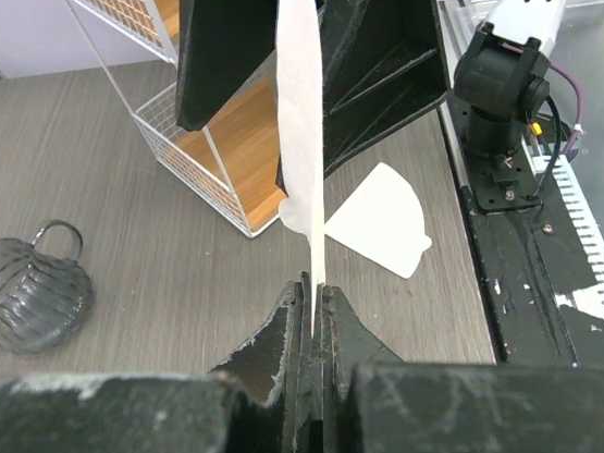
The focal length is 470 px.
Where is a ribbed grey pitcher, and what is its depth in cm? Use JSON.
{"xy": [23, 289], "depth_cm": 44.3}
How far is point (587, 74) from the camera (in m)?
0.624
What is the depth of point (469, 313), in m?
0.467
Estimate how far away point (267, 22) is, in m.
0.251
